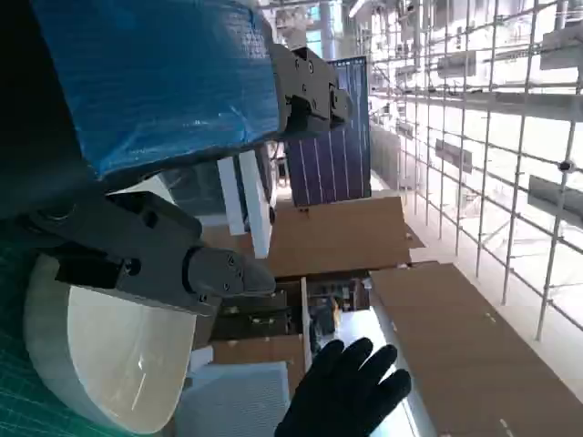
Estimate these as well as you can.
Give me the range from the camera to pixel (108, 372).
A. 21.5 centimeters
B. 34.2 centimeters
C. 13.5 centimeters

B

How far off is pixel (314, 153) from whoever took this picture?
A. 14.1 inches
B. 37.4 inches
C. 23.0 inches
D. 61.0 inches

D

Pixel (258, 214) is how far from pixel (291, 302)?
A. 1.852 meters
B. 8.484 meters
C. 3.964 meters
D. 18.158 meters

A

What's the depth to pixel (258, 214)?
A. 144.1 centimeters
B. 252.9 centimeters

A

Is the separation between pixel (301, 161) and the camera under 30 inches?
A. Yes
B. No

B

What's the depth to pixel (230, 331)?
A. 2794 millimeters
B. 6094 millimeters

A

